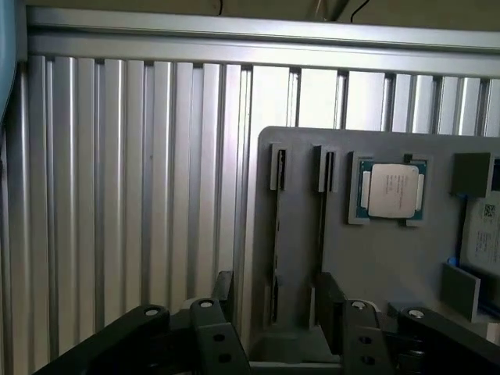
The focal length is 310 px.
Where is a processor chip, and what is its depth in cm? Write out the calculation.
Pixel: (393, 181)
Edges: (392, 217), (394, 164)
Size in pixels = √((394 - 392)² + (217 - 164)²) = 53 px
True size ≈ 4.2 cm
Depth = focal length · true size / size in pixels = 310 · 4.2 / 53 = 24.6 cm
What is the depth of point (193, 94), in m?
0.26
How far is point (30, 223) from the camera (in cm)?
25.9
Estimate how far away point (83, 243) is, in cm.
26.1
